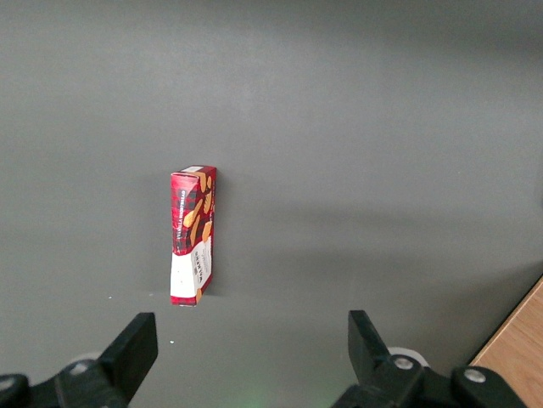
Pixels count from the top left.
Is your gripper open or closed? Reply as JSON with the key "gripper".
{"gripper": "open"}
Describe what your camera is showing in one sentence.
A small red and white box with pictures of nuts on it sits on a plain grey surface, with two black gripper fingers at the bottom edge and a wood-coloured corner at the lower right.
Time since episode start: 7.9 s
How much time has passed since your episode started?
7.9 s
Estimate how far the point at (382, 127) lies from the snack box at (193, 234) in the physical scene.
33.3 centimetres
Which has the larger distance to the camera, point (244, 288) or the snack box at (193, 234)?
point (244, 288)
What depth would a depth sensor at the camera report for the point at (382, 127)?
51.7 centimetres
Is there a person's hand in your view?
No, there isn't.
